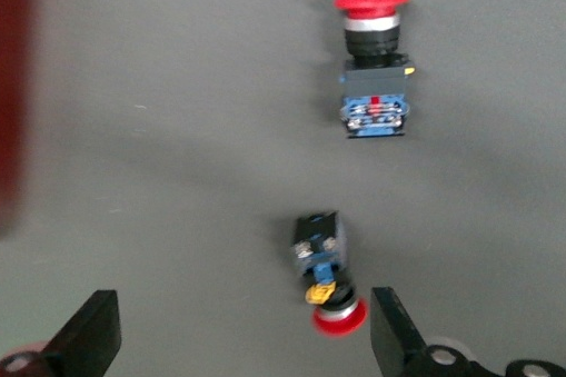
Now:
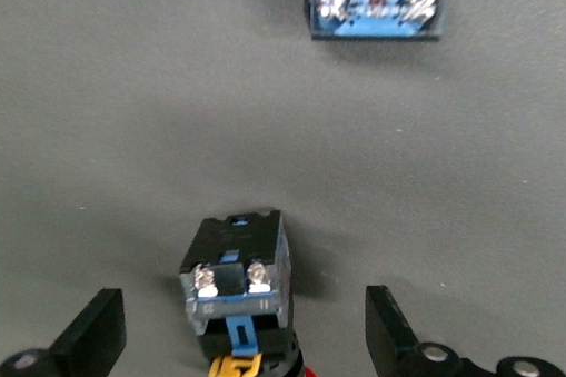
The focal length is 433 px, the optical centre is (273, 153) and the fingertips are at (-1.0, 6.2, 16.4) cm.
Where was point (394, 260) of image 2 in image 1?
[402, 233]
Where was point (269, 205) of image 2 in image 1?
[332, 207]
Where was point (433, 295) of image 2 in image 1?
[426, 251]
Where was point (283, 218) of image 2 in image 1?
[340, 214]
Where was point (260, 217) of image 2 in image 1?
[327, 215]
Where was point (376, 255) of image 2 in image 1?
[392, 231]
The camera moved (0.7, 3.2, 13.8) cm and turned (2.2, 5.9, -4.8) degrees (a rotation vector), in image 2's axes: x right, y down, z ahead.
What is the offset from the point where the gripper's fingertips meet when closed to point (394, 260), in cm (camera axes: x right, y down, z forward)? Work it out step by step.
Same point in image 1: (402, 233)
Lens distortion: small
Without the rotation = (402, 233) rotated by (-2.2, -5.9, 4.8) degrees = (348, 257)
Shift in x = 348 − 394 = -46 px
Pixels from centre = 348 − 273 = 75 px
Depth = (focal length × move right − pixels from centre × move ahead) ÷ shift = (433 × 0.7 − 75 × 13.8) ÷ (-46) = (303.1 − 1035) ÷ (-46) = -731.9 ÷ (-46) = 15.9 cm
Right of the camera = (x − centre x) × depth ÷ focal length = (394 − 273) × 15.9 ÷ 433 = 4.4 cm
Down from the camera = (y − centre y) × depth ÷ focal length = (260 − 153) × 15.9 ÷ 433 = 3.9 cm
Offset = (right, down, depth) − fingertips = (4.4, 3.9, 15.9) − (-1.0, 6.2, 16.4) = (5.4, -2.3, -0.5) cm
Between the fingers? no
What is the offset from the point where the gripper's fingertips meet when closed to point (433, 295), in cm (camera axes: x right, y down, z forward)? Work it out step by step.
Same point in image 1: (426, 251)
Lens distortion: small
Without the rotation = (426, 251) rotated by (-2.2, -5.9, 4.8) degrees = (370, 276)
Shift in x = 370 − 433 = -63 px
Pixels from centre = 370 − 273 = 97 px
Depth = (focal length × move right − pixels from centre × move ahead) ÷ shift = (433 × 0.7 − 97 × 13.8) ÷ (-63) = (303.1 − 1338.6) ÷ (-63) = -1035.5 ÷ (-63) = 16.4 cm
Right of the camera = (x − centre x) × depth ÷ focal length = (433 − 273) × 16.4 ÷ 433 = 6.1 cm
Down from the camera = (y − centre y) × depth ÷ focal length = (295 − 153) × 16.4 ÷ 433 = 5.4 cm
Offset = (right, down, depth) − fingertips = (6.1, 5.4, 16.4) − (-1.0, 6.2, 16.4) = (7.1, -0.8, 0.0) cm
Between the fingers? no
